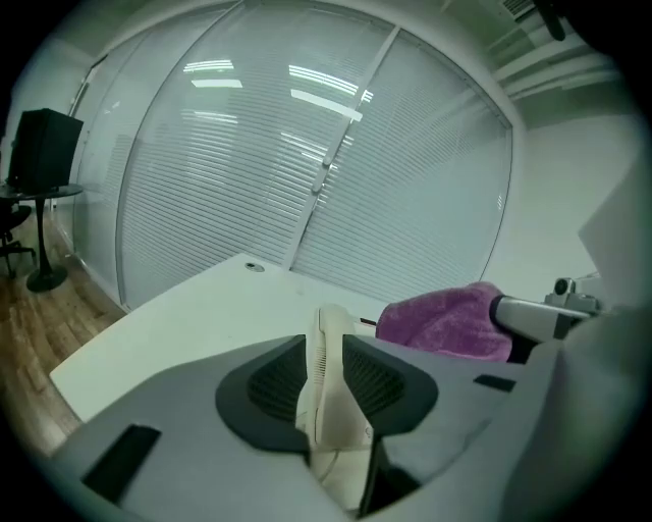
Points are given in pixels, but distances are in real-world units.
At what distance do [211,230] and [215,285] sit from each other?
37.2 cm

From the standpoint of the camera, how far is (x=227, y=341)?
0.197 m

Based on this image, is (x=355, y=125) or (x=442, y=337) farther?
(x=355, y=125)

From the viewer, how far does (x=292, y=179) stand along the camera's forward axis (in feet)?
1.748

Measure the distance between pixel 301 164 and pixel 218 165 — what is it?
0.338 meters

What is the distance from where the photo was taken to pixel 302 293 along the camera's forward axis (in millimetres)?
461

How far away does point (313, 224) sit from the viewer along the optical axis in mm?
595

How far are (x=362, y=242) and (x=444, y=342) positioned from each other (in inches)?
21.37

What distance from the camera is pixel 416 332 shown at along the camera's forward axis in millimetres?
134

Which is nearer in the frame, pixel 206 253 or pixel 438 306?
pixel 438 306

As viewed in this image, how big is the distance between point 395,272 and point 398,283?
63mm

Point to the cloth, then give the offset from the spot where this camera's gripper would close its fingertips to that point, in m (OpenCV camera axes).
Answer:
(448,321), offset (0.104, 0.003, 0.003)

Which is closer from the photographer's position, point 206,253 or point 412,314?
point 412,314

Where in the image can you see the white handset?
(331, 409)

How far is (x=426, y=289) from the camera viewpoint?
28.10 inches

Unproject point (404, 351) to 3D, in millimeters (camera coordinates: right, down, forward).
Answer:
(45, 52, 74)

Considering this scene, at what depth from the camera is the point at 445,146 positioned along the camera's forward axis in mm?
542

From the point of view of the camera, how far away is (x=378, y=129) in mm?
513

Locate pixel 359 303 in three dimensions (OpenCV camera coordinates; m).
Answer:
(0.126, 0.163, 0.561)
